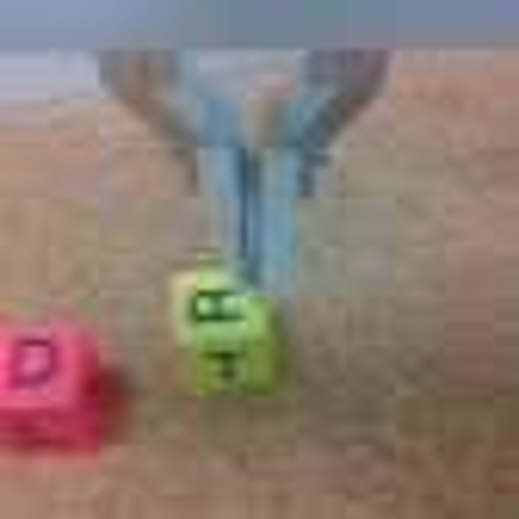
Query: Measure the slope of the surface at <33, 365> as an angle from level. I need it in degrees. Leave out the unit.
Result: 2
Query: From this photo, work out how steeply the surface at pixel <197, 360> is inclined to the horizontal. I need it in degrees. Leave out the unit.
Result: 85
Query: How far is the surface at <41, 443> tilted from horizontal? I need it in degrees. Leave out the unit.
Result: 86
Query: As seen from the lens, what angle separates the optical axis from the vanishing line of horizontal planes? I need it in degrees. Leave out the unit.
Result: 50
